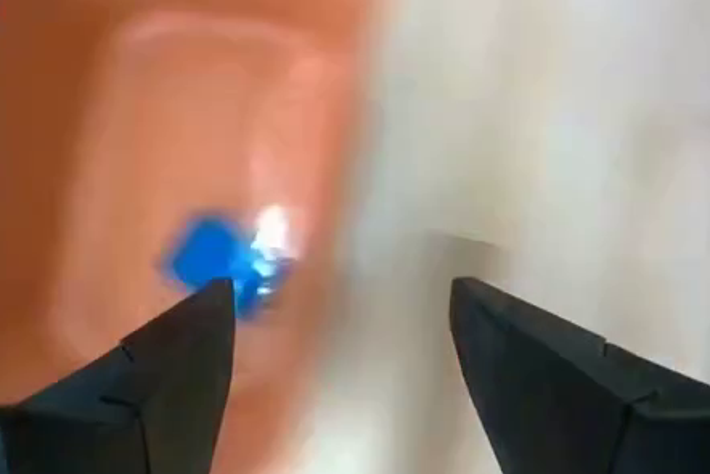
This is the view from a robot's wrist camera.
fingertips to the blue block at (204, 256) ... 0.134m.
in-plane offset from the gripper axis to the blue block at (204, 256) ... 0.051m left, 0.042m down.
